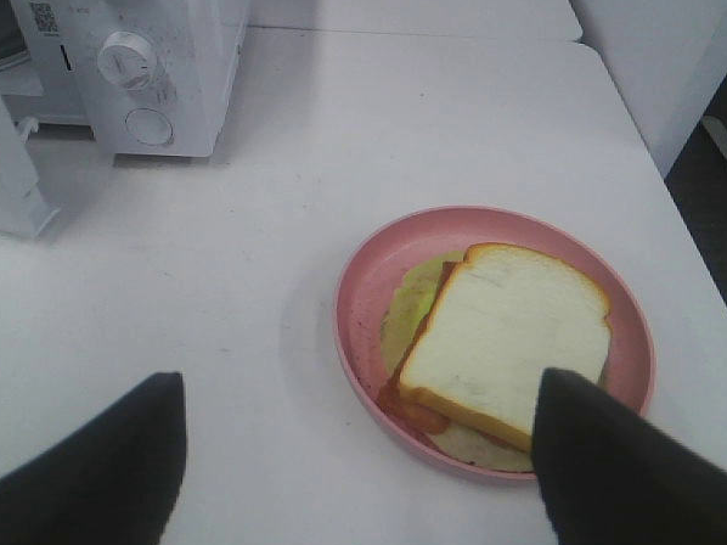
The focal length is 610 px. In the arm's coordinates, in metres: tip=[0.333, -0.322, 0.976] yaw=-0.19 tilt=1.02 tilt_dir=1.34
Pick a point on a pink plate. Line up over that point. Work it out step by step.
Pink plate: at (422, 236)
Where the gripper would land: below the image
Error right in the image ≈ 0.069 m
Error up in the image ≈ 0.242 m
Image right, in the arm's axes = (cos(yaw), sin(yaw)) = (cos(-0.19), sin(-0.19)) = (0.982, -0.189)
Image up, in the arm's axes = (-sin(yaw), cos(yaw)) = (0.189, 0.982)
Move = error right × image right + error up × image up = 0.069 × (0.982, -0.189) + 0.242 × (0.189, 0.982) = (0.113, 0.225) m
New position = tip + move = (0.333, -0.322) + (0.113, 0.225) = (0.446, -0.097) m
Length of the move = √(0.113² + 0.225²) = 0.252 m
Lined up before moving (within 0.02 m)? 0.252 ≥ 0.02, so no
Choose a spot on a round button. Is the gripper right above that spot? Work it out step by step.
Round button: at (148, 127)
Where the gripper would land: below the image
Error right in the image ≈ -0.147 m
Error up in the image ≈ 0.330 m
Image right, in the arm's axes = (cos(yaw), sin(yaw)) = (cos(-0.19), sin(-0.19)) = (0.982, -0.189)
Image up, in the arm's axes = (-sin(yaw), cos(yaw)) = (0.189, 0.982)
Move = error right × image right + error up × image up = -0.147 × (0.982, -0.189) + 0.330 × (0.189, 0.982) = (-0.082, 0.352) m
New position = tip + move = (0.333, -0.322) + (-0.082, 0.352) = (0.251, 0.030) m
Length of the move = √((-0.082)² + 0.352²) = 0.361 m
Lined up (within 0.02 m)? 0.361 ≥ 0.02, so no
